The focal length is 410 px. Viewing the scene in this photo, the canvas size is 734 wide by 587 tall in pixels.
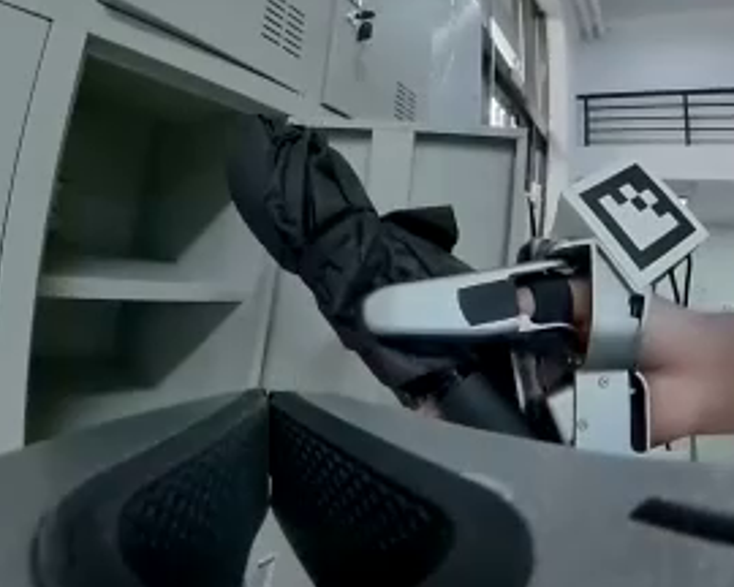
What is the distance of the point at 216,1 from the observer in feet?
1.009

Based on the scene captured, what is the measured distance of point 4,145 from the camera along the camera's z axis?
0.200m

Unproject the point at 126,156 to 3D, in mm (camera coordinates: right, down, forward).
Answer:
(-423, -235, 614)

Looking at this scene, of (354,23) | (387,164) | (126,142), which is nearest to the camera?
(387,164)

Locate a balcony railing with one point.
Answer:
(729, 118)

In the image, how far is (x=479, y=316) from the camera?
20.3 cm

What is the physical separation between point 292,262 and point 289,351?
23.1 centimetres

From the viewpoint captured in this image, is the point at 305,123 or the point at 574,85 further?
the point at 574,85

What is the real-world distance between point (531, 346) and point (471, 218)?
0.230 metres

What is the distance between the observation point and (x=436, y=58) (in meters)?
0.779

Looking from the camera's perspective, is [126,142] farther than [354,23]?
Yes

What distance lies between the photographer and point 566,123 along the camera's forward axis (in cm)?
501.1

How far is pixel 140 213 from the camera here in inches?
25.73

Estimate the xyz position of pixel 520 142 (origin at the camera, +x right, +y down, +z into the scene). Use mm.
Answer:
(159, -143, 396)

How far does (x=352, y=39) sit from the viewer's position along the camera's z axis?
0.495 metres

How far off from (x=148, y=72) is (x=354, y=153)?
233mm

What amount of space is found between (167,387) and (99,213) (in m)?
0.323

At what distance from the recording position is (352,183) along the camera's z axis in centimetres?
24.9
